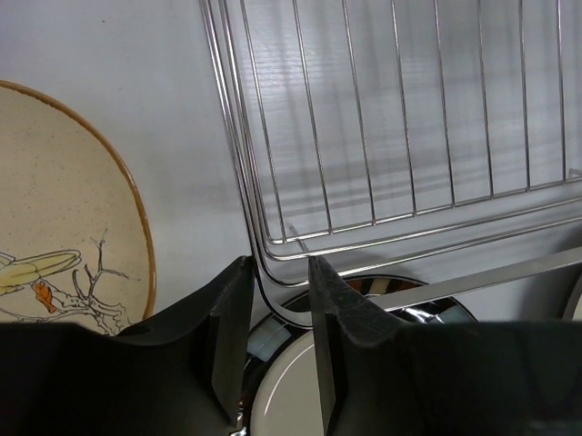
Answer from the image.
to reach the tan plate at [77, 263] do the jaws go right?
Answer: No
Does the end effector need a leftward or rightward shift to align with the rack at [378, 115]?
Answer: Right
Measured only along the gripper's pointing direction, how far away from the fingertips is the rack at [378, 115] in cm?
Answer: Approximately 13.0 centimeters
Tell me whether the jaws would still fall short of the tan plate at [77, 263] once pushed 7 centimeters along their axis.
Answer: No
